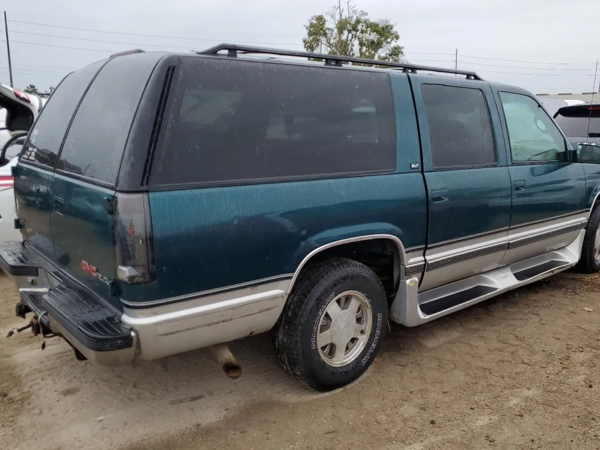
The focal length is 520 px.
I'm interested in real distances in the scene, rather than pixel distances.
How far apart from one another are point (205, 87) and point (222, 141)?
0.27 metres

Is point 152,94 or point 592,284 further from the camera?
point 592,284

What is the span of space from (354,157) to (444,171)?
0.80 m

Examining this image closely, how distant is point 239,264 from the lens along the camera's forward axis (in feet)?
8.42

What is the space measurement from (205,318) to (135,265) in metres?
0.44

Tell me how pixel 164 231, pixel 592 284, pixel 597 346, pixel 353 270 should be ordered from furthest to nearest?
pixel 592 284
pixel 597 346
pixel 353 270
pixel 164 231

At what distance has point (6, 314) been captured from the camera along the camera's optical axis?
4387 millimetres

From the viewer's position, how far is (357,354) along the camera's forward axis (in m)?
3.25

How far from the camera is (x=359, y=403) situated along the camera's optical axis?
310 centimetres

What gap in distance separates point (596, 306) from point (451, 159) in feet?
7.47

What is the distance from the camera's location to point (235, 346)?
152 inches

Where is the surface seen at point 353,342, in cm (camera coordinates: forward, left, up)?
(327, -34, -73)

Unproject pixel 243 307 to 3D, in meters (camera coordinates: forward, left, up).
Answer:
(2.64, 0.29, -0.42)

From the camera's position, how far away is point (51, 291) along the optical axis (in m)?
2.89

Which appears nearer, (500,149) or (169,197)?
(169,197)

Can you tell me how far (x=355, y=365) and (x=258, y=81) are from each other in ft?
5.91

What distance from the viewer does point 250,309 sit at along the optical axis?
8.76 feet

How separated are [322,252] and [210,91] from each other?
1.11m

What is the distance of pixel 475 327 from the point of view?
13.8 feet

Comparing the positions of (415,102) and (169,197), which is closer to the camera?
(169,197)

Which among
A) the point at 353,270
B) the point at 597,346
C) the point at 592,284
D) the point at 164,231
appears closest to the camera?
the point at 164,231

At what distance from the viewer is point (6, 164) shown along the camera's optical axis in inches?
206

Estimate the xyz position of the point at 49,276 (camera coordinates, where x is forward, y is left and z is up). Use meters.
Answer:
(3.08, 1.48, -0.30)
